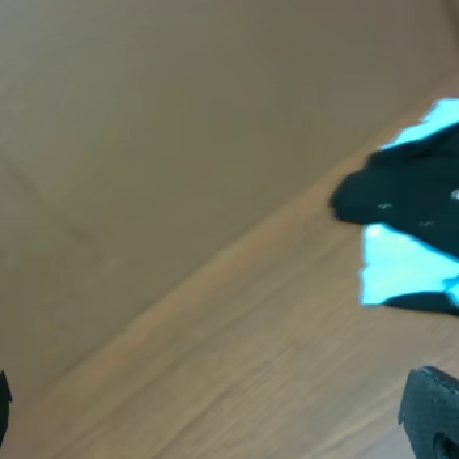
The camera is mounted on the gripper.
Question: What's the along-axis gap between the gripper tips and the bright blue cloth near column 408, row 268? A rough figure will do. Write numbers in words.
Answer: Three hundred eighteen millimetres

Question: How should I move, left or right, to get my gripper in line with the bright blue cloth near column 408, row 268?
Answer: Right

